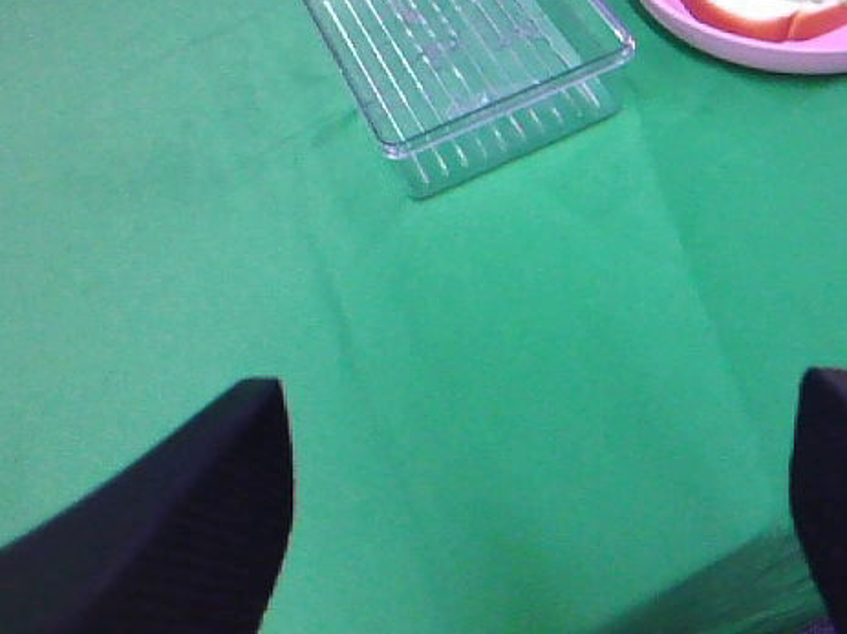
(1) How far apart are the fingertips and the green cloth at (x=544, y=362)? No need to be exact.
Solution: Roughly 28 centimeters.
